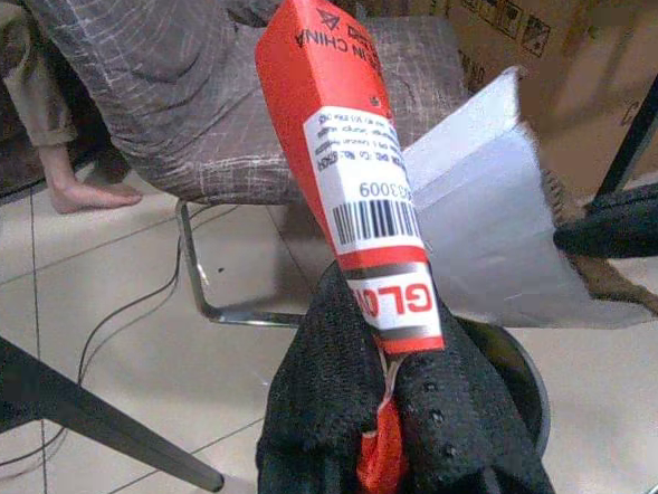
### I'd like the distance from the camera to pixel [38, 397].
12.7 inches

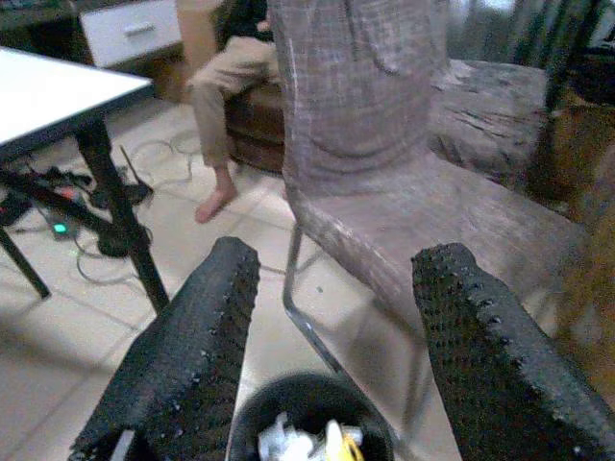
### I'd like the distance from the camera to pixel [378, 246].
25.9 inches

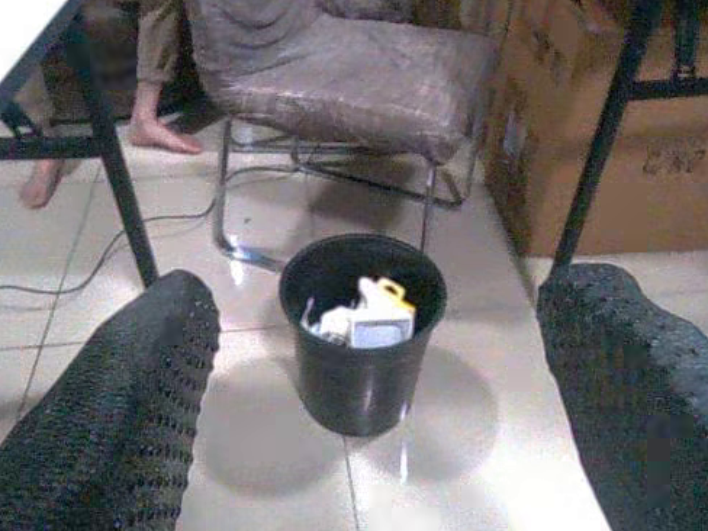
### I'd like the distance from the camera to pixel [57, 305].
45.7 inches

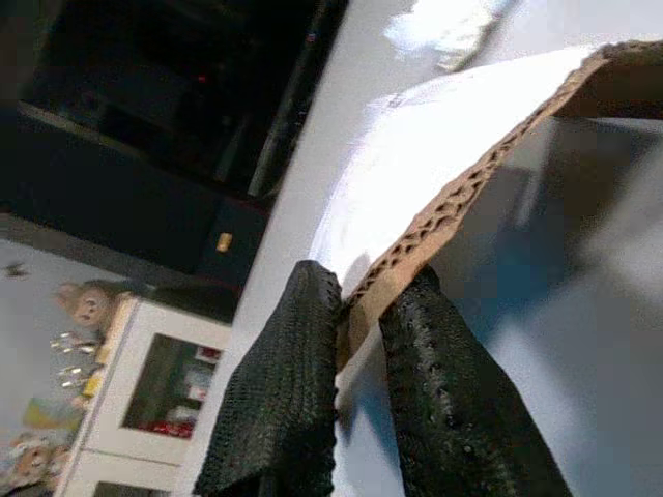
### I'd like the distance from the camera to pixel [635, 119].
4.7 inches

